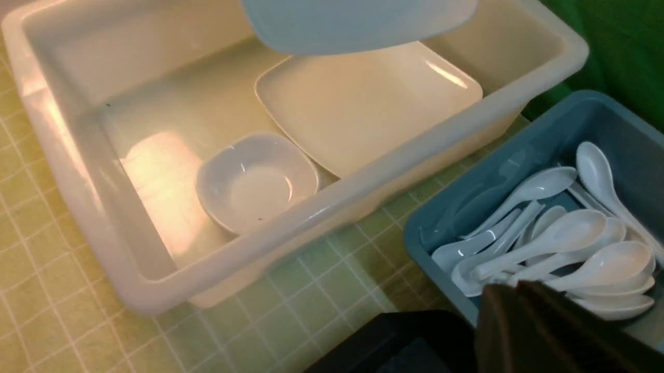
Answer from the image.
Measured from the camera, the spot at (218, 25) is 0.654 metres away.
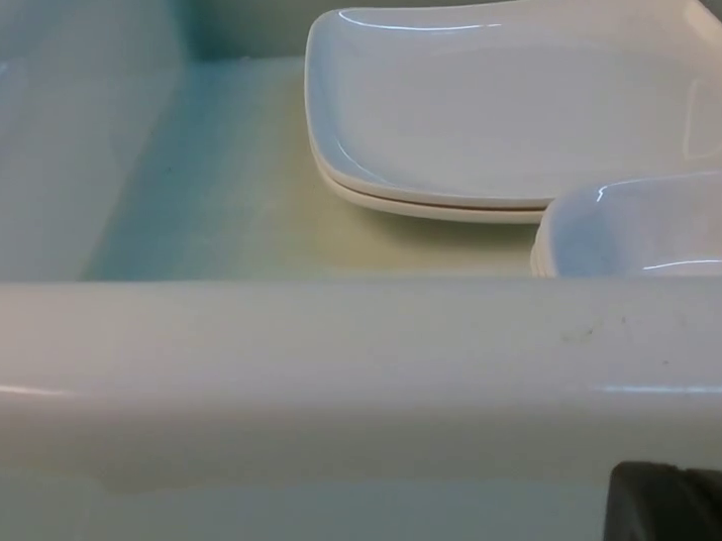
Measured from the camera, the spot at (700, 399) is 0.128 metres away.
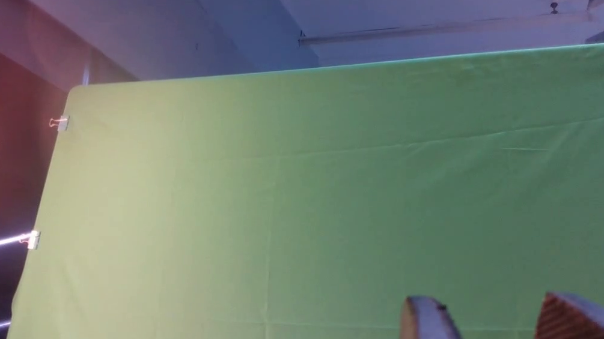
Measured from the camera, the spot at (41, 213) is 0.944 metres away.
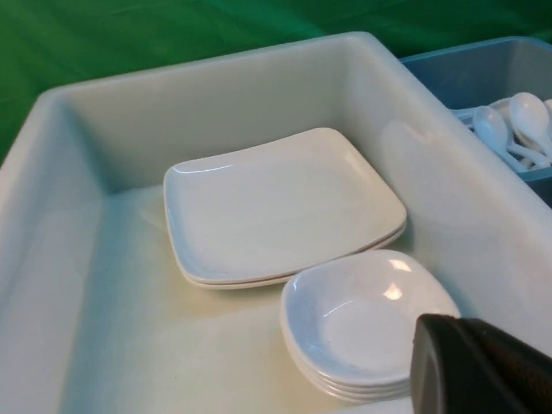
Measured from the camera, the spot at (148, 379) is 0.425 metres away.
